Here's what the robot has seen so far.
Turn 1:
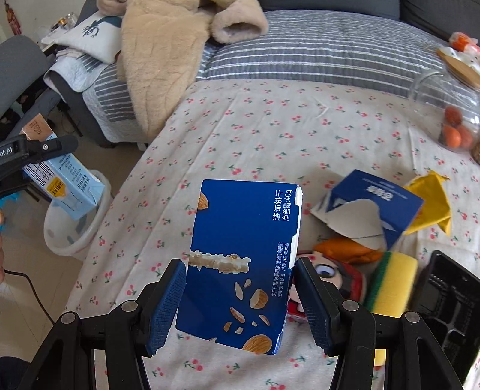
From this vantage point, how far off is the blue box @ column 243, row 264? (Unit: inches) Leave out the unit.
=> 4.1
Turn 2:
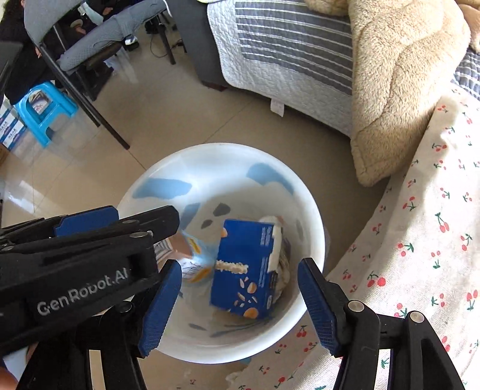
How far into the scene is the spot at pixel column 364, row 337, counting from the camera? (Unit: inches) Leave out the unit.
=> 1.8
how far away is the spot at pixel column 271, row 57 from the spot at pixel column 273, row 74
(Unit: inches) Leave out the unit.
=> 1.9
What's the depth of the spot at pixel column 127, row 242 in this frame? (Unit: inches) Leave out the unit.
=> 2.4
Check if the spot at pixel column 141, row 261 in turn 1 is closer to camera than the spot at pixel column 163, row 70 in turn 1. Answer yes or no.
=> yes
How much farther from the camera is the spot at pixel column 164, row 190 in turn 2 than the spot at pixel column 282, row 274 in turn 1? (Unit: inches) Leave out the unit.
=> 4.2
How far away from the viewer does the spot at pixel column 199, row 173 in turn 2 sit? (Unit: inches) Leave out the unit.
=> 8.2
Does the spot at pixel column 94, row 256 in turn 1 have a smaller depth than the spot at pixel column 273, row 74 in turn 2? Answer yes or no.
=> yes
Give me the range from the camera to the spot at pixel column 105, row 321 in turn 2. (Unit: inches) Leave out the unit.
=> 2.0
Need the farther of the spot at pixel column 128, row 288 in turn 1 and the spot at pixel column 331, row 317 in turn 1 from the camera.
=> spot at pixel column 128, row 288 in turn 1
